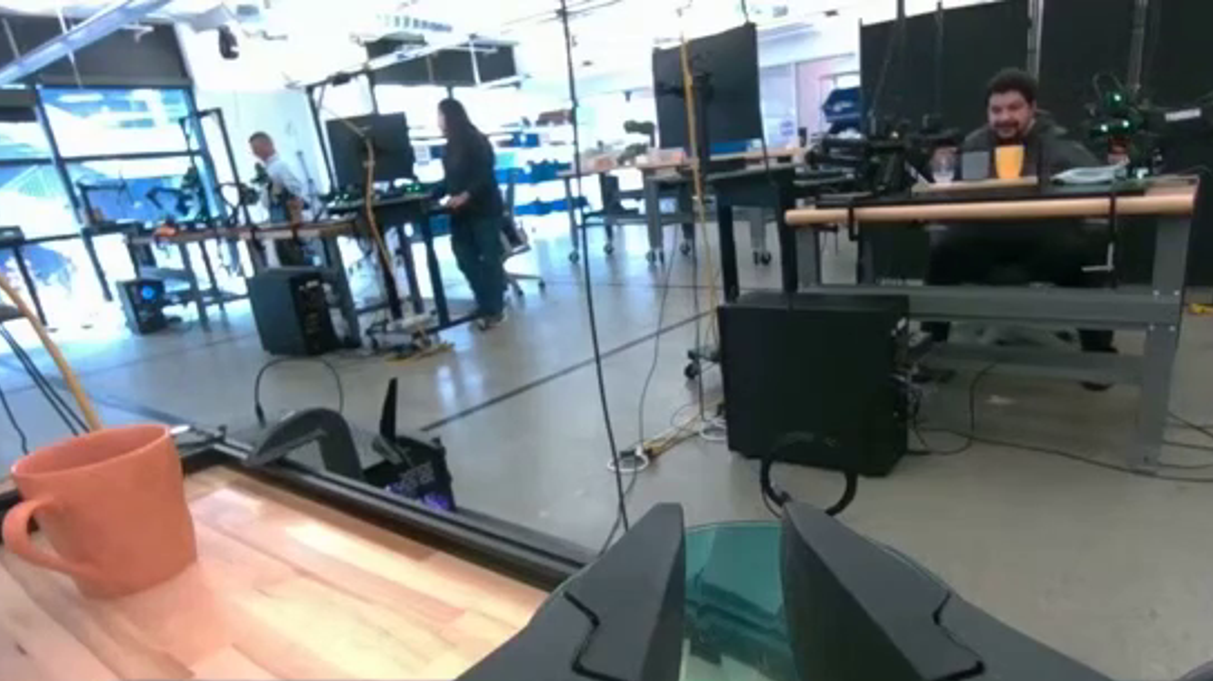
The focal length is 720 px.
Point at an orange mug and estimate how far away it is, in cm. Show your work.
Position in the image: (101, 481)
Opposite edges: (80, 436), (109, 594)
Span in the image = √((109 − 80)² + (594 − 436)²) = 161 px
True span ≈ 11.2 cm
Depth = focal length × true span ÷ span in the image = 720 × 11.2 ÷ 161 = 50.1 cm
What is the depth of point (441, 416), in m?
3.270
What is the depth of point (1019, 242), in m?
2.323
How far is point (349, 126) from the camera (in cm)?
351.1
